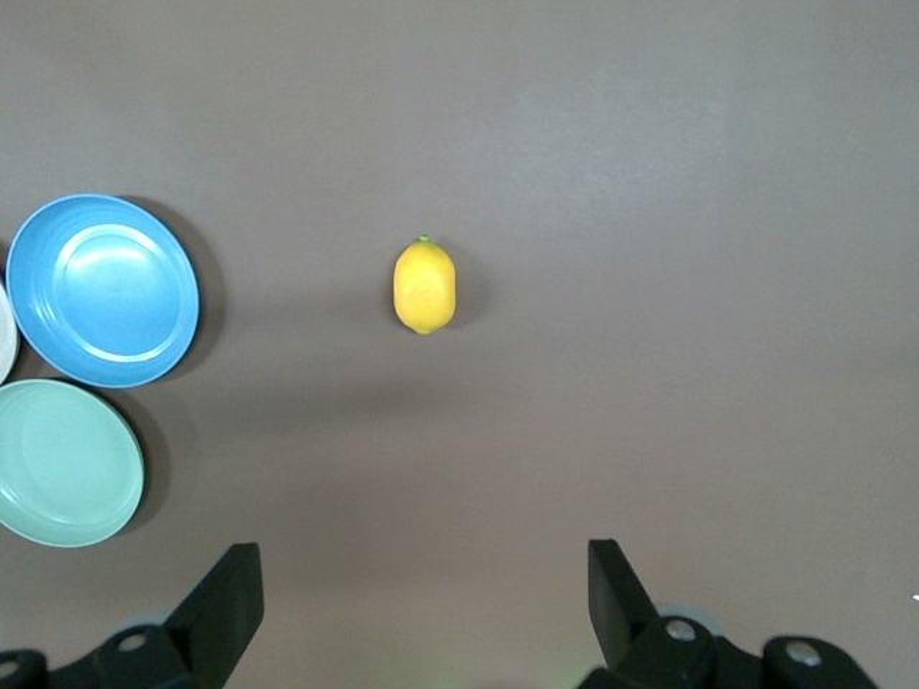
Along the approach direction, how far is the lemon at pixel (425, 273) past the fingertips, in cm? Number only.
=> 35.9
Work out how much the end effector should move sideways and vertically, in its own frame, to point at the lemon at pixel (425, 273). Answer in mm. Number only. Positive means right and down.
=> (-20, -86)
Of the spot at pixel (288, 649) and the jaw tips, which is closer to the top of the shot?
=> the jaw tips
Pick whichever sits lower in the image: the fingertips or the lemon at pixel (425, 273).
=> the fingertips
